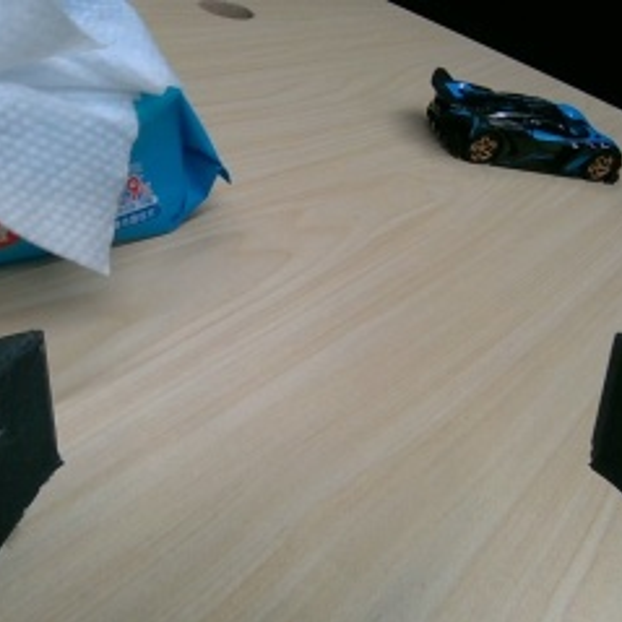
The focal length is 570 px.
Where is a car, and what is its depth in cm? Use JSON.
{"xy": [516, 131], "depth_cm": 35.6}
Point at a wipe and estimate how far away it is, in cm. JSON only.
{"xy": [3, 84], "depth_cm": 16.3}
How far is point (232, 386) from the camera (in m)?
0.191
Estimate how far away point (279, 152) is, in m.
0.320
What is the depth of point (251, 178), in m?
0.292
